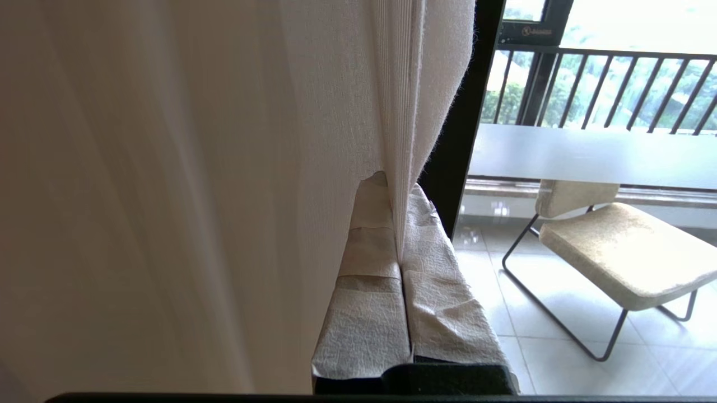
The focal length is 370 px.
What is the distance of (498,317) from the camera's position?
5.056 feet

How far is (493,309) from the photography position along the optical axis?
1569 mm
